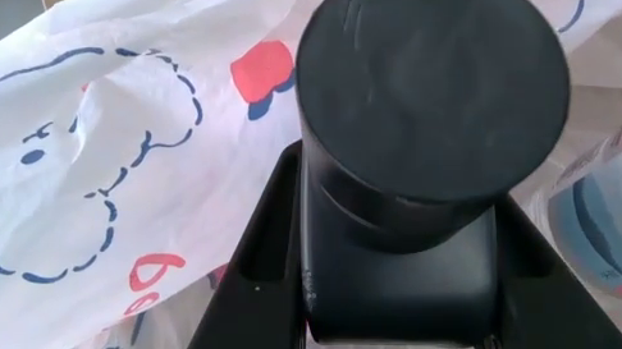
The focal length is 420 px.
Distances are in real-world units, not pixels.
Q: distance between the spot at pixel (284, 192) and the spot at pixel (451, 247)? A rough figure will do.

4 cm

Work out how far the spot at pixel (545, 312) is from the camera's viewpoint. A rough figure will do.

7 cm

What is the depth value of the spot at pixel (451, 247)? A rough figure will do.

8 cm

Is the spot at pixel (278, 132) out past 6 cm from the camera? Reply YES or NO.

YES

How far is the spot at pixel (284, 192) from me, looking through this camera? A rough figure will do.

10 cm

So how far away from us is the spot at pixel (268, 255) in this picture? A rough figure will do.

9 cm

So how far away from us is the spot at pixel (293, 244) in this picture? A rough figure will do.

9 cm

